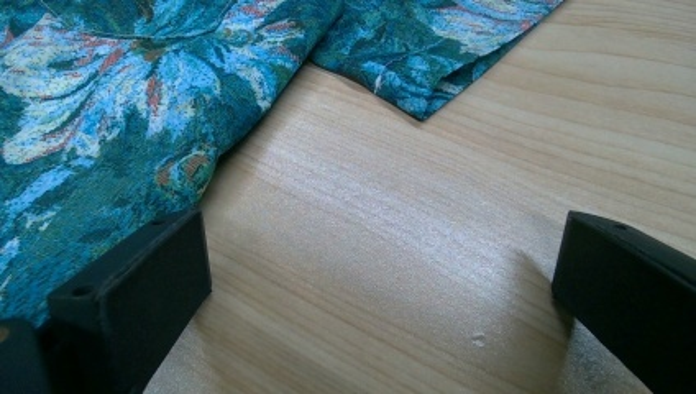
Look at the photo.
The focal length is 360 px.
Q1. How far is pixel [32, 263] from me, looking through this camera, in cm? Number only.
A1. 9.0

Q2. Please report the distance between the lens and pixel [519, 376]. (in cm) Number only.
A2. 8.5

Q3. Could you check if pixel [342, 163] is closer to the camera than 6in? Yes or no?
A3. yes

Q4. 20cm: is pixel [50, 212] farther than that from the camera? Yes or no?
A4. no

